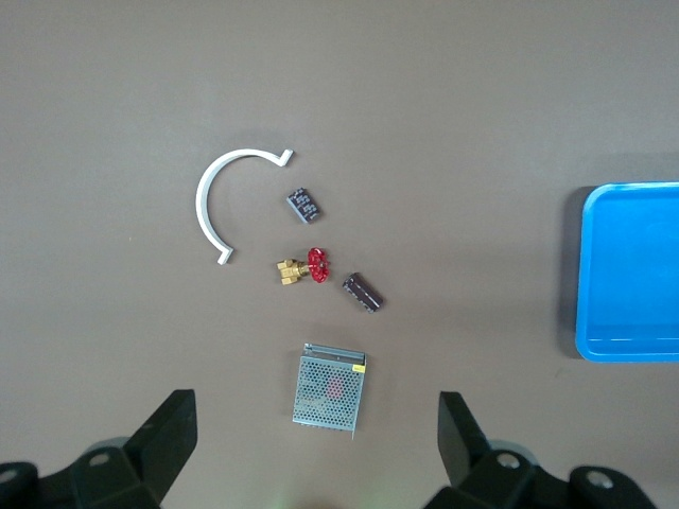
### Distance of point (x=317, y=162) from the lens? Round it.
61 cm

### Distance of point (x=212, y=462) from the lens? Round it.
69 cm

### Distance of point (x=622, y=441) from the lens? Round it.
66 cm

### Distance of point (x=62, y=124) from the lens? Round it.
62 cm

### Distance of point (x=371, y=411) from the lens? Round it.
67 cm

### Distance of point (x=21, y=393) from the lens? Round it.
69 cm

